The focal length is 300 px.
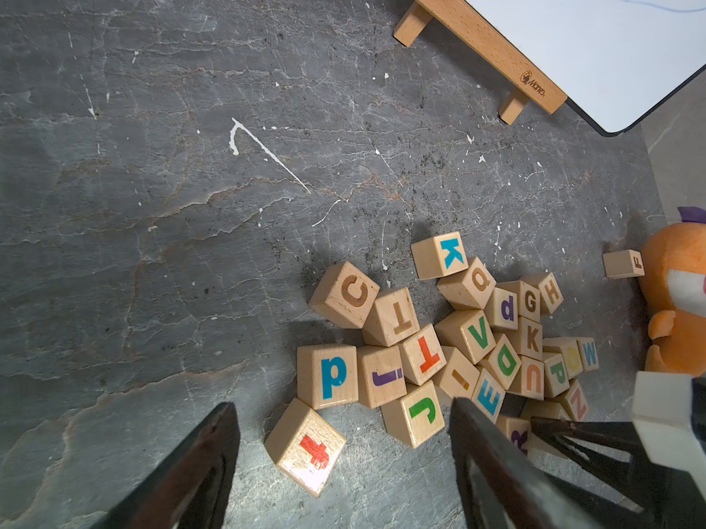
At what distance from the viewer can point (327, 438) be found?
6.52 inches

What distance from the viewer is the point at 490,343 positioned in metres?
0.240

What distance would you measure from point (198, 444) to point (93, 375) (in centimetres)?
10.9

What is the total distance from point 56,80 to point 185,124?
0.208 ft

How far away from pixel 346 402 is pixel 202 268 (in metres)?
0.113

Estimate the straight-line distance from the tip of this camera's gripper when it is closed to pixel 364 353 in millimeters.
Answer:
91

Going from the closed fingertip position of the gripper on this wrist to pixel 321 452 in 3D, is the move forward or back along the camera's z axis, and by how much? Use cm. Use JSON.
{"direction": "forward", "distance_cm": 6.6}

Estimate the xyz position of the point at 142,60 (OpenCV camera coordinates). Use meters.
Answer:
(-0.130, -0.118, 0.174)

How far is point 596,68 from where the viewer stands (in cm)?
31.1

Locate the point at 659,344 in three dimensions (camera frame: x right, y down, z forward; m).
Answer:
(0.411, 0.101, 0.416)

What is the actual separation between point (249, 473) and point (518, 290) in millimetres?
246

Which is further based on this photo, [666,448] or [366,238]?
[366,238]

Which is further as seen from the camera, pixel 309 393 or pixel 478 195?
pixel 478 195

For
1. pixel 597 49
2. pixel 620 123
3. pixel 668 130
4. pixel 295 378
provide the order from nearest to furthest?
pixel 295 378
pixel 597 49
pixel 620 123
pixel 668 130

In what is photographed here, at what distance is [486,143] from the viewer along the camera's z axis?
332mm

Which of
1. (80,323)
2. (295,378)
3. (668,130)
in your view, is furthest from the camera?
(668,130)

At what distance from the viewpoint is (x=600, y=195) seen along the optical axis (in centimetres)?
45.0

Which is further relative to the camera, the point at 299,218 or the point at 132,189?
the point at 299,218

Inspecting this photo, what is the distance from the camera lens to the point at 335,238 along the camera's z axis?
221 millimetres

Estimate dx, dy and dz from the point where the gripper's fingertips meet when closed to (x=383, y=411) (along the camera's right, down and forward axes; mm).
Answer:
(24, 49, 115)

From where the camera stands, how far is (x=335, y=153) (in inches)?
9.15

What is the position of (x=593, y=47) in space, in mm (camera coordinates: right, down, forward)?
(239, -202, 296)

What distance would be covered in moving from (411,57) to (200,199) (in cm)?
24.6

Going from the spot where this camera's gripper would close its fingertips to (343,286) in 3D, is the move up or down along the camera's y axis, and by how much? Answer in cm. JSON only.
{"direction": "up", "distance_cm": 3.5}

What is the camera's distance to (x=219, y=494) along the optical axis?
0.087 meters

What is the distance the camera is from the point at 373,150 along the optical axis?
252 millimetres

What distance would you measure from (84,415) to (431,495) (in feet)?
0.739
